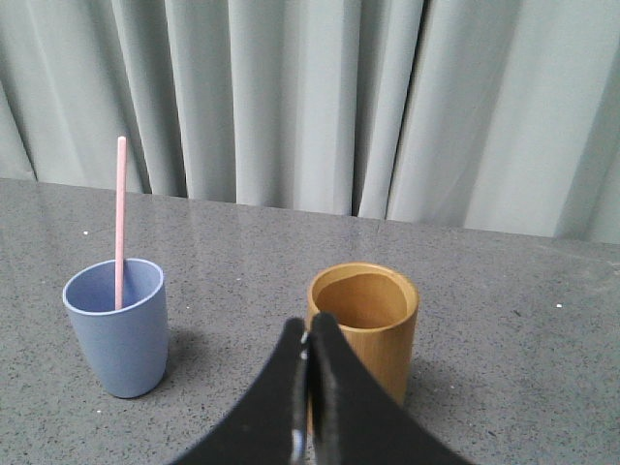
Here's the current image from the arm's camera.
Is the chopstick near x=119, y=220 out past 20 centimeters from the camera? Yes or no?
Yes.
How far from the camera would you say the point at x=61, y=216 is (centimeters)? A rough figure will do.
About 72 centimeters.
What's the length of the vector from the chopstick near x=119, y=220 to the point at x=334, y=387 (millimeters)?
About 371 millimeters, straight-line.
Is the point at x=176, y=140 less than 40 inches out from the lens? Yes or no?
Yes.
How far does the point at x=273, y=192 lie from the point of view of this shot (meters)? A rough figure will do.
Close to 0.78 meters.
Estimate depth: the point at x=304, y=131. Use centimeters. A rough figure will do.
Depth: 71 centimeters.
